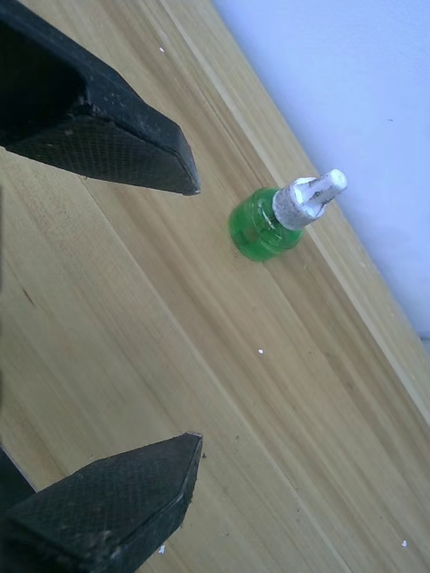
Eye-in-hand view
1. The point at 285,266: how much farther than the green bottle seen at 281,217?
4.4 centimetres
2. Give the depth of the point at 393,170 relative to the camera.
30.3 centimetres
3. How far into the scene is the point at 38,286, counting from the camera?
16.6 centimetres
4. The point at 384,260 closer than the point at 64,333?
No
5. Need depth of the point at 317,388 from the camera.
23.8 centimetres
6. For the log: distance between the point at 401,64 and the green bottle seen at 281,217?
17.1 centimetres
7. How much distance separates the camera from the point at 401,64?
26.8 centimetres
